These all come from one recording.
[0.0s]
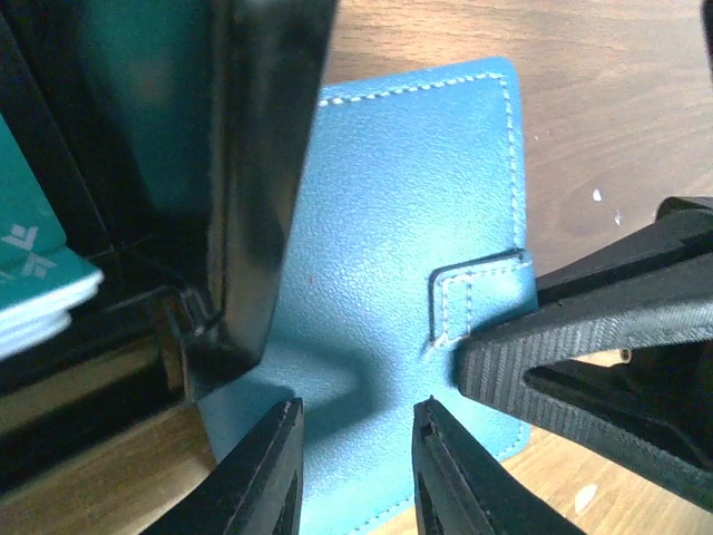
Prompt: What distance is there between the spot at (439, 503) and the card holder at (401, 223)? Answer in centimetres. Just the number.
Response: 5.3

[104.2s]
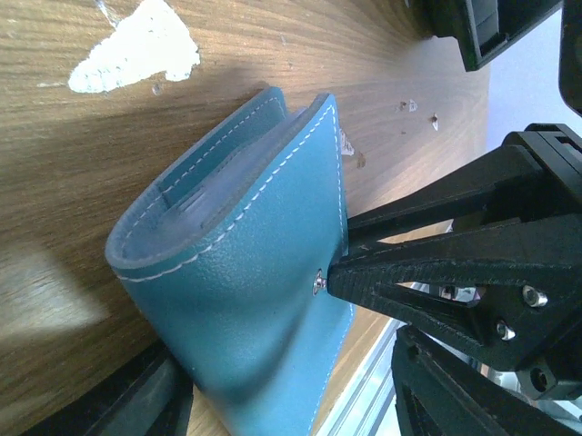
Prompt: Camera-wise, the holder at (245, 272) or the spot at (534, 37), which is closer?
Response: holder at (245, 272)

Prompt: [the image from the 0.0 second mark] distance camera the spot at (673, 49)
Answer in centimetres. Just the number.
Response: 24.8

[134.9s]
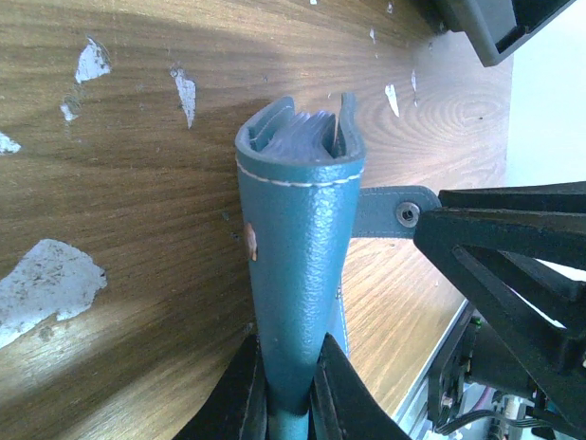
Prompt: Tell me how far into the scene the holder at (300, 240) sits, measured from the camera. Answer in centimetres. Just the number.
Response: 5.6

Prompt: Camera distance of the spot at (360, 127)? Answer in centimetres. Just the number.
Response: 17.6

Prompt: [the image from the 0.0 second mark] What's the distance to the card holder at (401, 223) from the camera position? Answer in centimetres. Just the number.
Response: 9.1

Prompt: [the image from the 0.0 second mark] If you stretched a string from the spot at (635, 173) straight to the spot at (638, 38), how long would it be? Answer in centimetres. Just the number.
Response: 7.0

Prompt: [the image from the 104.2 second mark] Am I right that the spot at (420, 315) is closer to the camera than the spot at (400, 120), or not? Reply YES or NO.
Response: YES

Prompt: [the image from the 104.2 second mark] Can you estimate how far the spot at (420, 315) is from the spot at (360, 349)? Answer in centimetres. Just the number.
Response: 9.2

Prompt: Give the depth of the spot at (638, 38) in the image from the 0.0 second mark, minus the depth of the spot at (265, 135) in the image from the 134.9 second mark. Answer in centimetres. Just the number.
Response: 13.9

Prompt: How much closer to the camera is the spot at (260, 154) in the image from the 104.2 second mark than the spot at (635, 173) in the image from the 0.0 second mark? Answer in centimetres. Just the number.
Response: 14.5

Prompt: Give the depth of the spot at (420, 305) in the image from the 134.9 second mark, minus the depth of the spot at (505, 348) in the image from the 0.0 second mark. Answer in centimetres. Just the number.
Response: 17.9

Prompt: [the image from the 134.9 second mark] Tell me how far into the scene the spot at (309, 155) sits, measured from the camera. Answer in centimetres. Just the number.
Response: 7.7

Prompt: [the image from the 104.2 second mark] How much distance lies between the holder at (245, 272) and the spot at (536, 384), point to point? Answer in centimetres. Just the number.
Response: 11.7

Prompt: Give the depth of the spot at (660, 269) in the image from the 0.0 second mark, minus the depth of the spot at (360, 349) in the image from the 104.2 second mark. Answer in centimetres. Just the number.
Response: -10.1

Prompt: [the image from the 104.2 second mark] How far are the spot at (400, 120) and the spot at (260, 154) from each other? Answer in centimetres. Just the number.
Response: 17.1

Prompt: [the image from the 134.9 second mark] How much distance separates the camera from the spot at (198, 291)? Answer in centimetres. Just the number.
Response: 10.8

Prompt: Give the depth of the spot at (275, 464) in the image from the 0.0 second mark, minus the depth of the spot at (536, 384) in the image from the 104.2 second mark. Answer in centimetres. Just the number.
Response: -5.1

